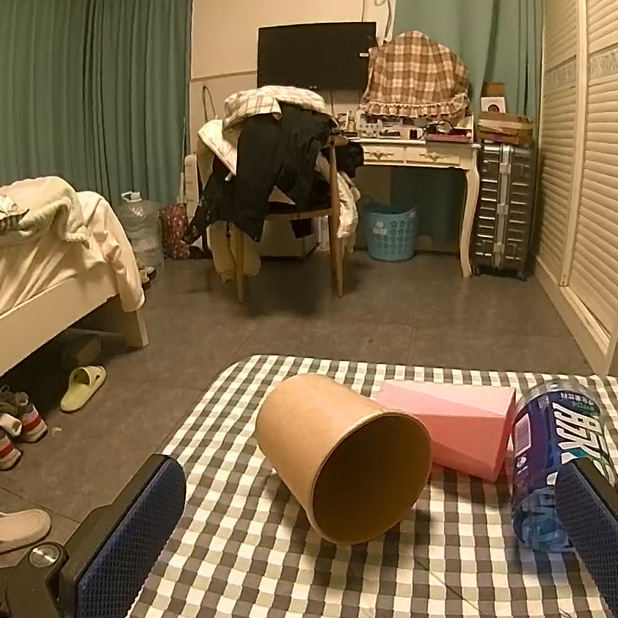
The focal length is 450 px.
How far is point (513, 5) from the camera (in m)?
2.051
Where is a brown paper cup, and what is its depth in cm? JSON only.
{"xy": [354, 459], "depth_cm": 30.4}
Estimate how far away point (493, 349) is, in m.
1.626
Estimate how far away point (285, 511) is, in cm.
27.2
